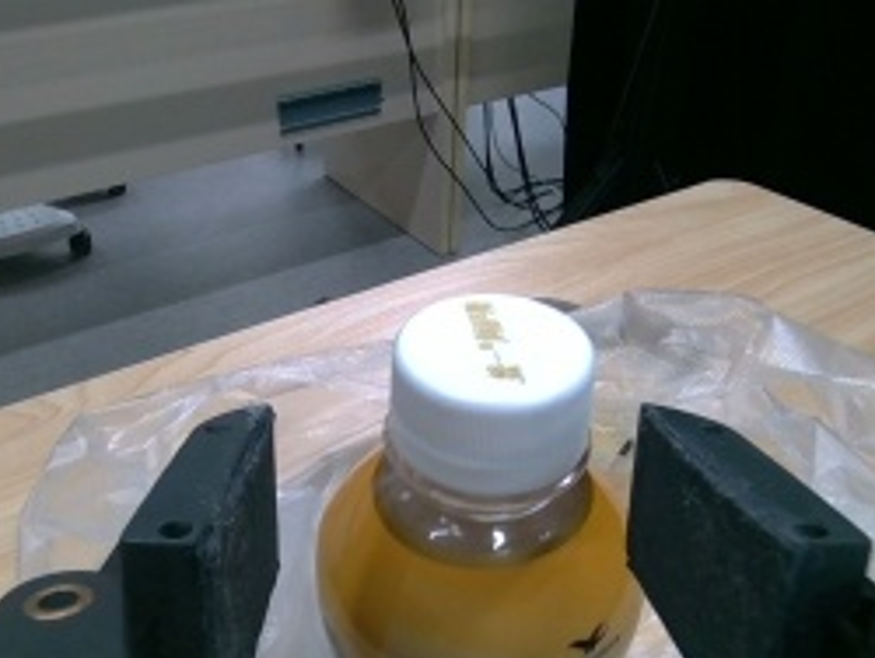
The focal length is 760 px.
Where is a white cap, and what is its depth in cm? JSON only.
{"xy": [491, 376], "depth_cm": 10.4}
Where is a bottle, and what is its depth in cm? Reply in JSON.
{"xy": [481, 600], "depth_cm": 11.5}
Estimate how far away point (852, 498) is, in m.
0.253
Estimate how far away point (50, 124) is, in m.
1.179
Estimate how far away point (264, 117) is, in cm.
133.9
